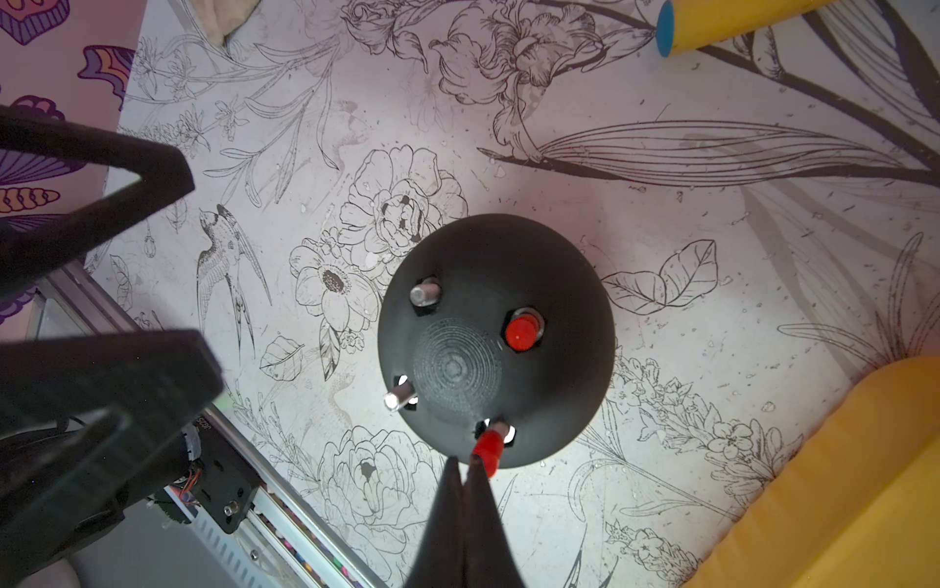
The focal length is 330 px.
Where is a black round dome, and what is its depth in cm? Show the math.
Pixel: (501, 264)
Edges: (378, 321), (613, 357)
Size in the image = √((613 - 378)² + (357 - 321)²) = 238 px
True size ≈ 10.1 cm
Depth = focal length · true size / size in the image = 330 · 10.1 / 238 = 14.0 cm
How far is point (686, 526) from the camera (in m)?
0.206
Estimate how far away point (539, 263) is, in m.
0.131
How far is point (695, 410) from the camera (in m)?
0.201
